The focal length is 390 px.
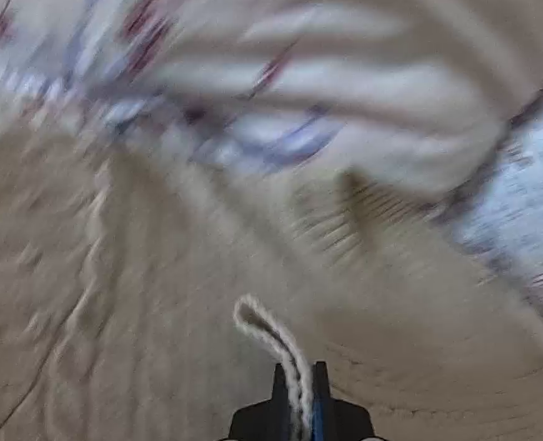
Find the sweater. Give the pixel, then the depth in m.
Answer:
[65,323], 0.111 m

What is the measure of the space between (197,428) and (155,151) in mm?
124

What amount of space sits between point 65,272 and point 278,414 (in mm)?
87

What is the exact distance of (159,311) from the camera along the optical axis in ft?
0.44

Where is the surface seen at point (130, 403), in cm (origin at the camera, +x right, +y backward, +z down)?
(-4.7, -10.8, 5.7)

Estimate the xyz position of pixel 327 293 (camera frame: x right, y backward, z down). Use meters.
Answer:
(0.028, -0.190, 0.036)

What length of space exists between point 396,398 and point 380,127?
0.14 metres

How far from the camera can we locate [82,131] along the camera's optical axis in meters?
0.15

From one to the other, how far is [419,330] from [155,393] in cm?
16.8

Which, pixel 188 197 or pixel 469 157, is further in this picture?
pixel 469 157

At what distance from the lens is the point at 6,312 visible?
10.0 centimetres

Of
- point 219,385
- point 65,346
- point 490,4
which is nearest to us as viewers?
point 65,346

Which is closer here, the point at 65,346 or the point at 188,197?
the point at 65,346

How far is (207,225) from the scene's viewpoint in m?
0.17

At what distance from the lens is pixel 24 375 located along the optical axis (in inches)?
3.65

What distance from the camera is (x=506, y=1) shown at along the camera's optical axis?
150mm

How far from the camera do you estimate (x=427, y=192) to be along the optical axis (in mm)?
227

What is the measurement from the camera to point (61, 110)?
0.17 meters
